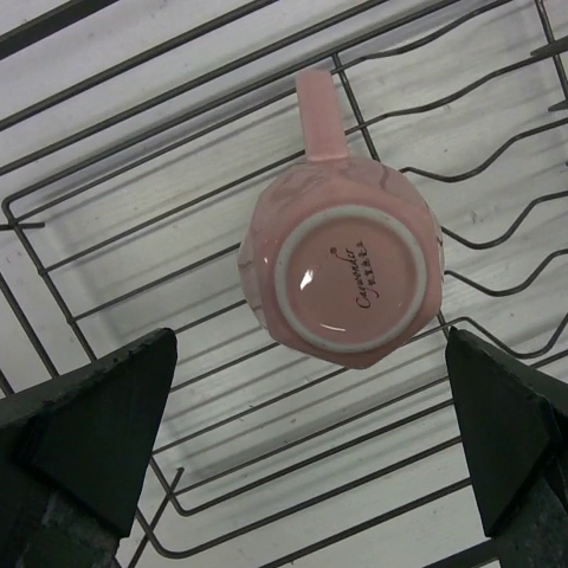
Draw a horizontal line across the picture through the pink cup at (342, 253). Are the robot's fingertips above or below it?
below

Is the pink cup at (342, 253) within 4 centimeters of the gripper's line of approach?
yes

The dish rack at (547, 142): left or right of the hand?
right

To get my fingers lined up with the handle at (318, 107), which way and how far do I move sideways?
0.3 centimeters right

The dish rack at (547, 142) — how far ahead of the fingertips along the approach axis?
16.8 centimeters

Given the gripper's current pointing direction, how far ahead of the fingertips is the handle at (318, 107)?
8.9 centimeters

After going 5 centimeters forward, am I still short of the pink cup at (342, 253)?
no

